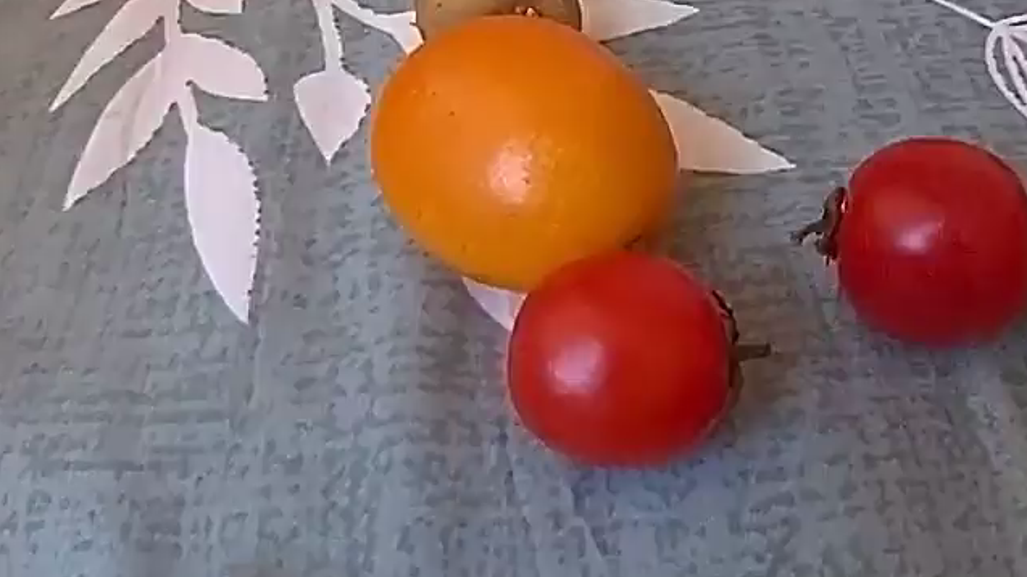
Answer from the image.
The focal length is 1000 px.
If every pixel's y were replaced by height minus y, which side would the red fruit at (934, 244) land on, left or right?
right
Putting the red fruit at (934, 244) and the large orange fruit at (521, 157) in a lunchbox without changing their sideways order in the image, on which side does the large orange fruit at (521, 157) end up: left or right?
left
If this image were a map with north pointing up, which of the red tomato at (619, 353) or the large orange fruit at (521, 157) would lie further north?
the large orange fruit
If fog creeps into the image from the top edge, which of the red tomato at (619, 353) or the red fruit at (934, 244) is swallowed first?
the red fruit
